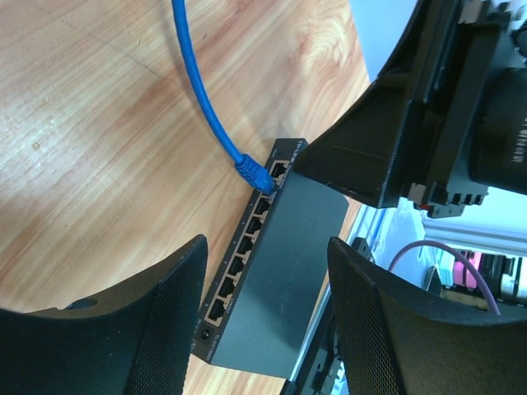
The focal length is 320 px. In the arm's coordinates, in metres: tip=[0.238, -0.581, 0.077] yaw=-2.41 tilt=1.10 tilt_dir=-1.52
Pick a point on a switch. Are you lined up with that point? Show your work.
Switch: at (288, 281)
Spot straight below the gripper: (185, 228)
Error right in the image: about 0.074 m
Error up in the image: about -0.046 m
Image right, in the arm's axes = (cos(yaw), sin(yaw)) = (cos(-2.41), sin(-2.41)) = (-0.744, -0.668)
Image up, in the arm's axes = (-sin(yaw), cos(yaw)) = (0.668, -0.744)
Move = error right * image right + error up * image up = 0.074 * (-0.744, -0.668) + (-0.046) * (0.668, -0.744) = (-0.086, -0.015) m
Goal = tip + move = (0.238, -0.581) + (-0.086, -0.015) = (0.152, -0.596) m
Distance to move = sqrt((-0.086)^2 + (-0.015)^2) = 0.087 m
Lined up (within 0.02 m)? 0.087 >= 0.02, so no
